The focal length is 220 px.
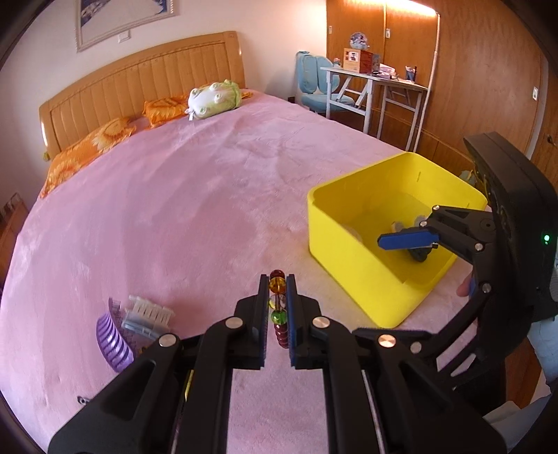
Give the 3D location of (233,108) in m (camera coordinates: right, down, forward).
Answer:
(-0.252, -0.699, 1.078)

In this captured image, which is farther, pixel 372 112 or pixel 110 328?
pixel 372 112

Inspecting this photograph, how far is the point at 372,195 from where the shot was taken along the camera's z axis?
42.6 centimetres

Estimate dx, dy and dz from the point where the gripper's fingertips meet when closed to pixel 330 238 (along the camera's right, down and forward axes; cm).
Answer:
(7.5, -2.3, 16.6)

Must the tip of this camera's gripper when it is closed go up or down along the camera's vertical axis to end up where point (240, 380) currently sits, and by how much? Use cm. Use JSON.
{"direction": "down", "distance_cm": 15.5}

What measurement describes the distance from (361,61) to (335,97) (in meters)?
0.350

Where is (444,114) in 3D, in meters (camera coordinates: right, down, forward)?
(1.299, -0.893, 1.098)

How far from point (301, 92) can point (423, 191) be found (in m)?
1.827

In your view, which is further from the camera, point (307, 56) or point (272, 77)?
point (272, 77)

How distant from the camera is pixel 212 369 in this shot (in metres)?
0.054

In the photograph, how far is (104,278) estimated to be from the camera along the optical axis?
0.332 metres

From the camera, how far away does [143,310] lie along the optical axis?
240mm

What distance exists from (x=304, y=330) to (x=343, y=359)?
0.84 inches

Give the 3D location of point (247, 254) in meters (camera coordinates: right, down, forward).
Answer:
(-0.052, 0.044, 0.370)

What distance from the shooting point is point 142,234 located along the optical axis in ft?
1.350

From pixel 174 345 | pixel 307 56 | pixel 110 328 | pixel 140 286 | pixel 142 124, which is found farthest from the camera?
pixel 307 56

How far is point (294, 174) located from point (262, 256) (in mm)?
282

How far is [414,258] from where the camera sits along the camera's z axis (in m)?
0.339

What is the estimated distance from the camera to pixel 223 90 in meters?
0.987

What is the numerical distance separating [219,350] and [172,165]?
2.289 ft

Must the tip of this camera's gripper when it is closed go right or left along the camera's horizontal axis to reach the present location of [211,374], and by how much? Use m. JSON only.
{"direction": "left", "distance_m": 0.020}

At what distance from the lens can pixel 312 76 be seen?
157.1 centimetres

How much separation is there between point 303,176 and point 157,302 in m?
0.448

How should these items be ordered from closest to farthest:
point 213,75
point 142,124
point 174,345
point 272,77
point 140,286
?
point 174,345 → point 140,286 → point 142,124 → point 213,75 → point 272,77

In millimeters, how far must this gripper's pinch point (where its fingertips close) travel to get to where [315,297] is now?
199

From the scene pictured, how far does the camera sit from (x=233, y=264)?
1.162 feet

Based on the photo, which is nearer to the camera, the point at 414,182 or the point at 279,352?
the point at 279,352
